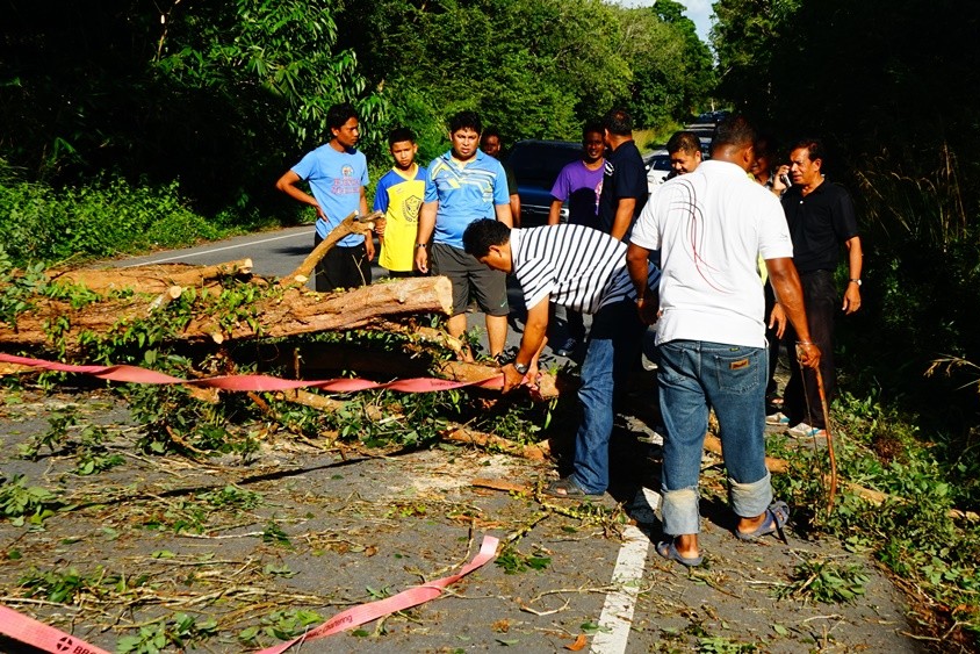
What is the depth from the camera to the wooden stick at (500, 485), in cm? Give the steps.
Opposite edges: (471, 480), (530, 489)
Physical span parallel to the image plane ≈ 33.8 cm
Apparent span = √((530 - 471)² + (489 - 480)²) = 60 px
Focal length ≈ 960 px
Distance from the camera = focal length · physical span / apparent span = 960 · 33.8 / 60 = 540.8 cm
